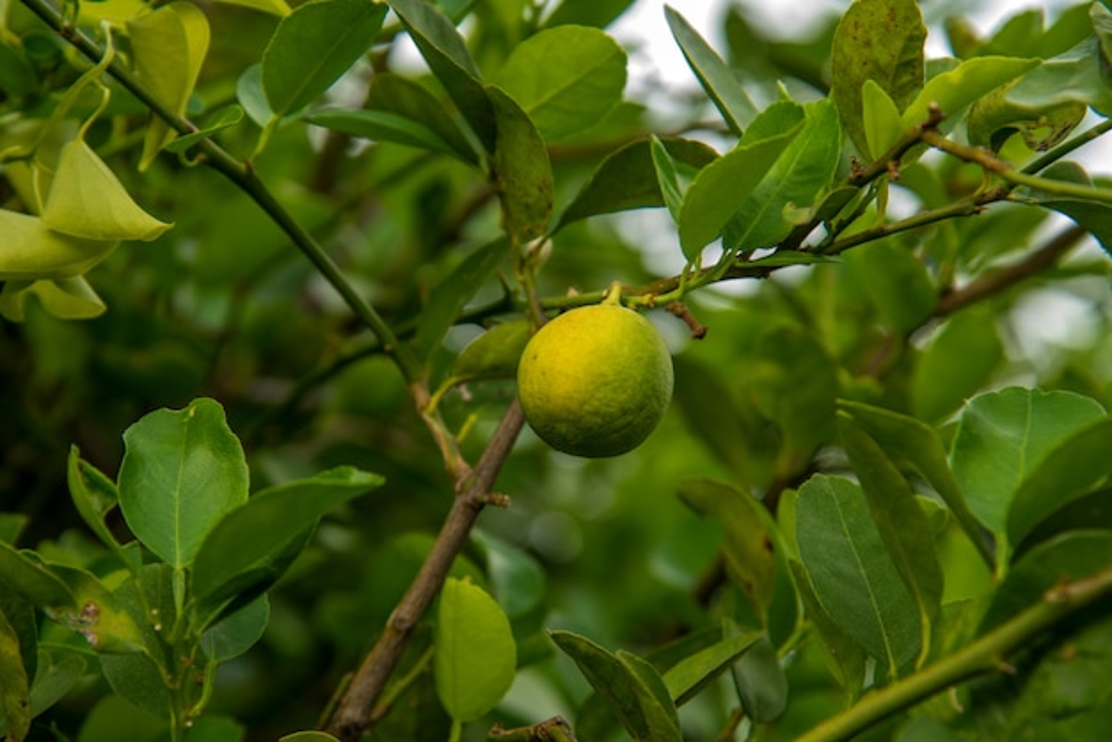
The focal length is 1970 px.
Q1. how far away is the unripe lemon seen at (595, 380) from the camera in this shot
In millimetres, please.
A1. 584

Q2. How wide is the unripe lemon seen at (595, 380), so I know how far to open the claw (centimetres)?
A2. 5

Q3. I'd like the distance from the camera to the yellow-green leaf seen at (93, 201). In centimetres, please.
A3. 59

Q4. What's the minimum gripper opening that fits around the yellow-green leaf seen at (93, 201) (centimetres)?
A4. 4

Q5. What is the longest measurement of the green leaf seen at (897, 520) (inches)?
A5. 3

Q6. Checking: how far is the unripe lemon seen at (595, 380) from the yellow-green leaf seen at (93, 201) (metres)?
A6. 0.16

